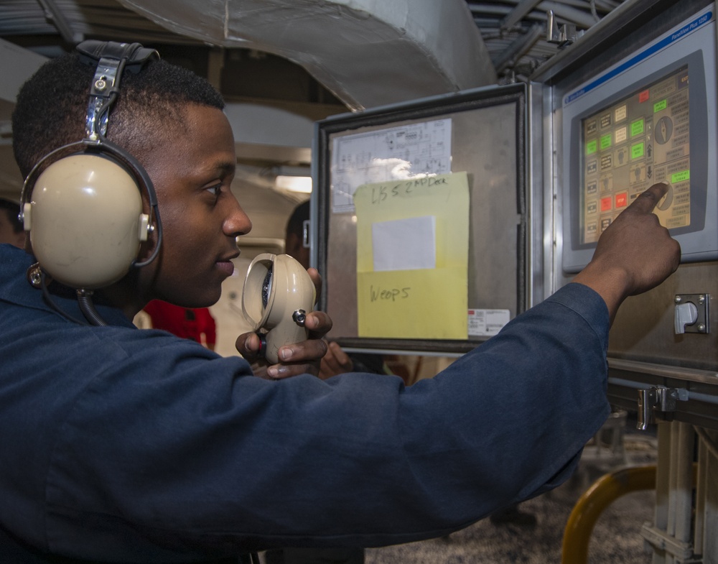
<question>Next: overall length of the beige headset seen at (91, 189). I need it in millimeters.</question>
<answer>Looks like 264 millimetres.</answer>
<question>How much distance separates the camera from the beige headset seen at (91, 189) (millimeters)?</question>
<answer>Close to 727 millimetres.</answer>
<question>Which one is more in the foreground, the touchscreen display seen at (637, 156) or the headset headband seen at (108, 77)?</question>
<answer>The headset headband is closer.</answer>
